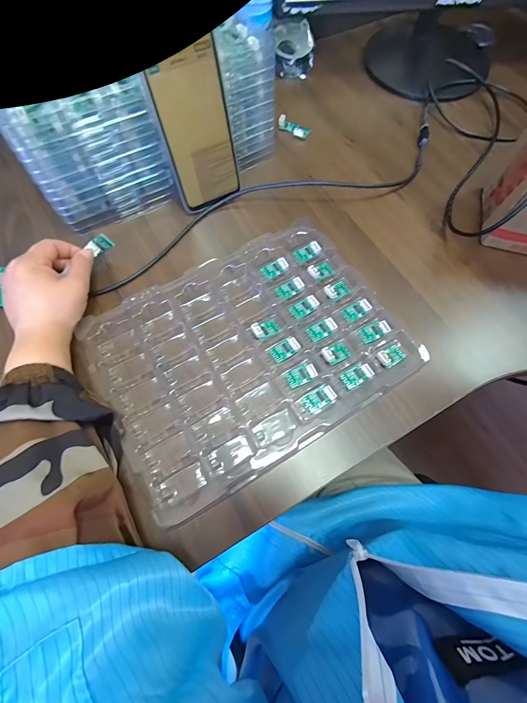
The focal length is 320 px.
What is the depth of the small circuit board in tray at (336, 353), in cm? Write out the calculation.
Edge pixels: (323, 359), (347, 347)
Actual span ≈ 2.7 cm
Apparent span = sqrt((347 - 323)^2 + (359 - 347)^2) = 27 px
Depth = focal length * actual span / apparent span = 320 * 2.7 / 27 = 32.0 cm
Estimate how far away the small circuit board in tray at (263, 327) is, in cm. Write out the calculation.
Edge pixels: (252, 333), (277, 323)
Actual span ≈ 2.8 cm
Apparent span = sqrt((277 - 252)^2 + (333 - 323)^2) = 27 px
Depth = focal length * actual span / apparent span = 320 * 2.8 / 27 = 33.2 cm
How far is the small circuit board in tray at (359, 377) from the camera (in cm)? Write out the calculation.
Edge pixels: (342, 384), (370, 366)
Actual span ≈ 3.2 cm
Apparent span = sqrt((370 - 342)^2 + (384 - 366)^2) = 33 px
Depth = focal length * actual span / apparent span = 320 * 3.2 / 33 = 31.0 cm
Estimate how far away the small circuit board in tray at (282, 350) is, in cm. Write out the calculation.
Edge pixels: (270, 358), (298, 342)
Actual span ≈ 3.2 cm
Apparent span = sqrt((298 - 270)^2 + (358 - 342)^2) = 32 px
Depth = focal length * actual span / apparent span = 320 * 3.2 / 32 = 32.0 cm
